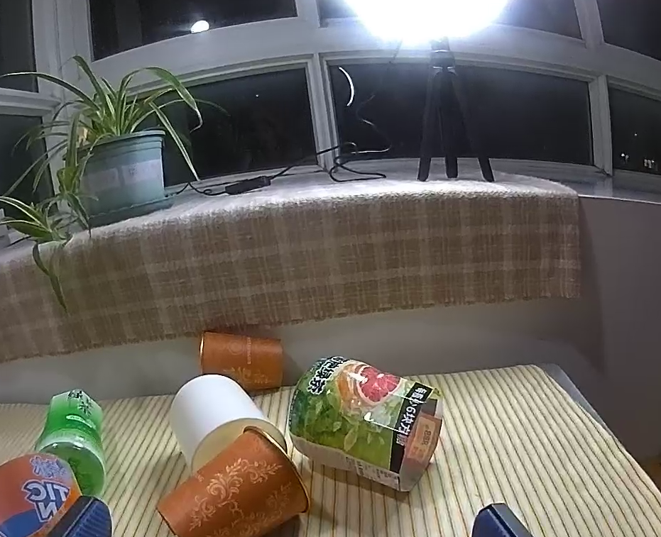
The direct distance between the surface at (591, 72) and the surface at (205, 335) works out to 56.5 in.
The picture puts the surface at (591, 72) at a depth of 45.3 in.
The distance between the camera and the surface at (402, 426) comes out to 10.5 in.
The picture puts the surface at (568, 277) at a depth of 18.3 in.
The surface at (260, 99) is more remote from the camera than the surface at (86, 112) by 24.9 in.
